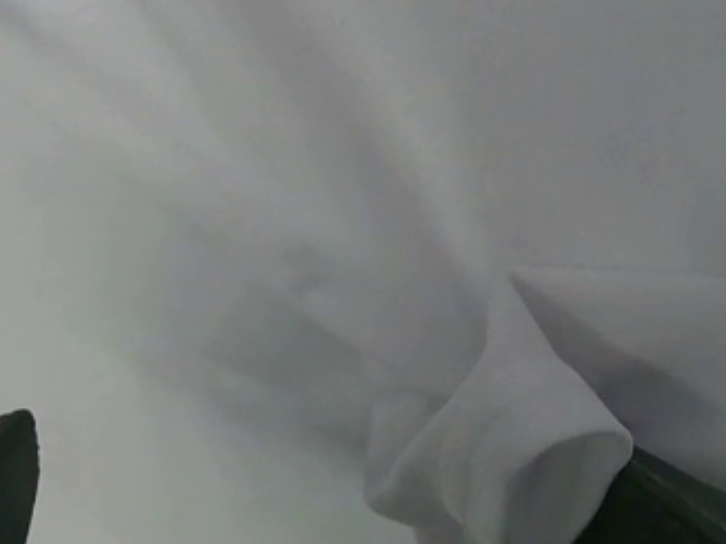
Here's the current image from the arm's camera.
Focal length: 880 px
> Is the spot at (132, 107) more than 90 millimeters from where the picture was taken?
Yes
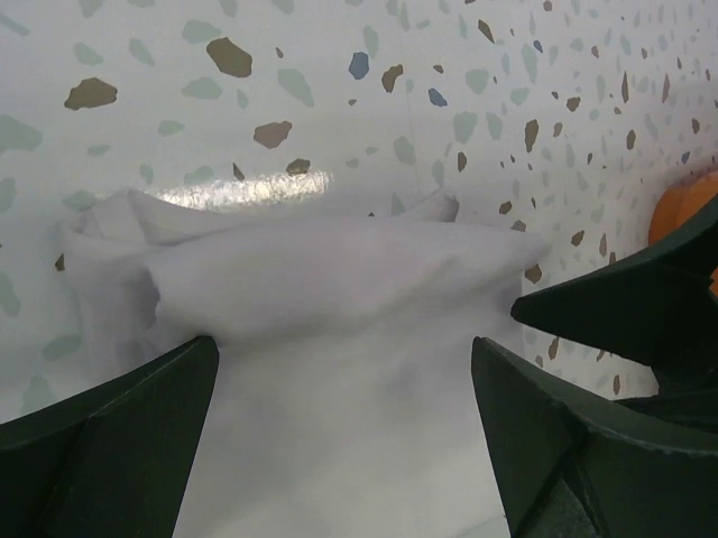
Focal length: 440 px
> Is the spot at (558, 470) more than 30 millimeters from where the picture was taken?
Yes
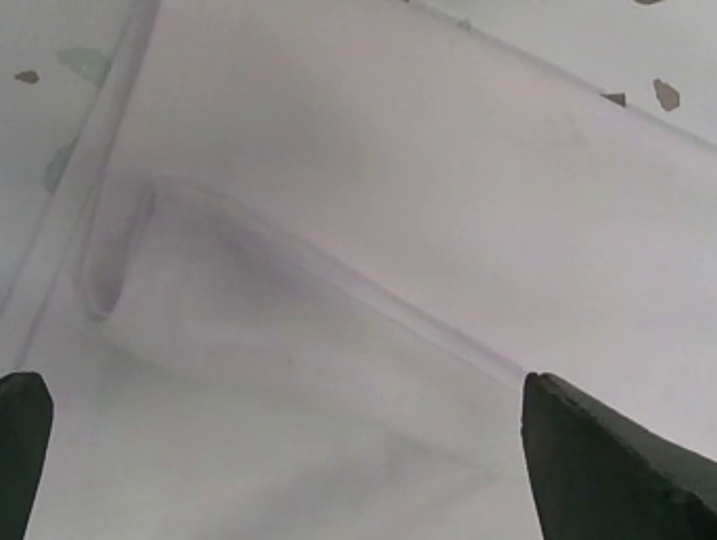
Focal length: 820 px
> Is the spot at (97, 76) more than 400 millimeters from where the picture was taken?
No
